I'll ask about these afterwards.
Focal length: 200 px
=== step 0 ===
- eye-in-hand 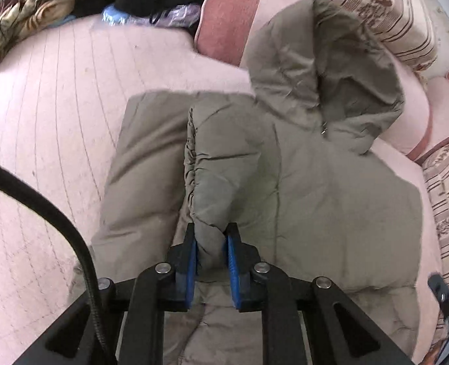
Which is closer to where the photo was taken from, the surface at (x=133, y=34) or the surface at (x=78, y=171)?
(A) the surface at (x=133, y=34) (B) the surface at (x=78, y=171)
B
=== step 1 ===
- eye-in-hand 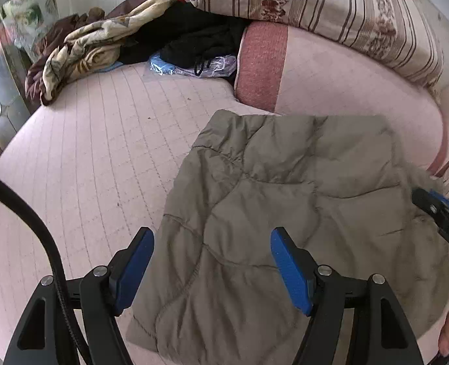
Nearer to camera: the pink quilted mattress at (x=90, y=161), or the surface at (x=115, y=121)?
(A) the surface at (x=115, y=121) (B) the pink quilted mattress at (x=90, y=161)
B
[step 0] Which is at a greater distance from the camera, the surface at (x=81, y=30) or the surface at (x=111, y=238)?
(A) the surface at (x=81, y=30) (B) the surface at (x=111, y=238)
A
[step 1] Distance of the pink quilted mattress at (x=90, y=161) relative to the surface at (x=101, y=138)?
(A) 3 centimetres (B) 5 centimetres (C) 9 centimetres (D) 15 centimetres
B
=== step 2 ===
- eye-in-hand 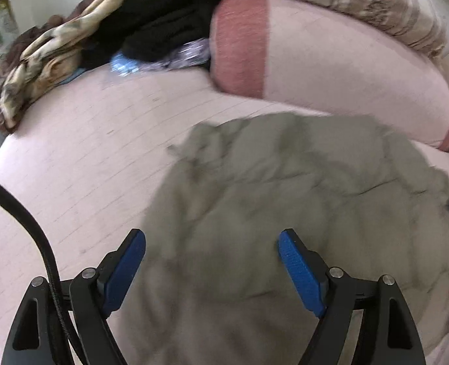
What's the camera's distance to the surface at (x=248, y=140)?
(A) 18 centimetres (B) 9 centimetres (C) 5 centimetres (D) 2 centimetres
A
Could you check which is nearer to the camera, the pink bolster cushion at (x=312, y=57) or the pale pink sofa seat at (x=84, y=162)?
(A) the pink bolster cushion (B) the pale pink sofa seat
B
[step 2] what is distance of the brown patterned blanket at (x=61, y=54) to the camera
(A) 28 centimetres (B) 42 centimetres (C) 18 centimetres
A
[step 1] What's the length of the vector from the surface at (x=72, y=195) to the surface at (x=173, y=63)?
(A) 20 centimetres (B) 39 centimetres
B
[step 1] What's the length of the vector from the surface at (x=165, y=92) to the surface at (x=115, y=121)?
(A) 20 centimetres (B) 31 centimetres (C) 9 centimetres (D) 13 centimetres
D
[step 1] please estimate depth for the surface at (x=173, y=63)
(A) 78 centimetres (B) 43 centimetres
B
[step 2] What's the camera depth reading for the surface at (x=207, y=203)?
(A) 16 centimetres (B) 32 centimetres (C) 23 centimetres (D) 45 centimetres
A
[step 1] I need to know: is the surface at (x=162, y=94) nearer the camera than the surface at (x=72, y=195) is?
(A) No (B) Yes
A
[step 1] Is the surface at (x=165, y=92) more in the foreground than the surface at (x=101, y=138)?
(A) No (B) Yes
A
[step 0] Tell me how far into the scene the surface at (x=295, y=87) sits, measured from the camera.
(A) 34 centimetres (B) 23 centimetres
B
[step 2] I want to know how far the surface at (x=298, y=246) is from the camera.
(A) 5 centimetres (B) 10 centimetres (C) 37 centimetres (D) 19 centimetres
B
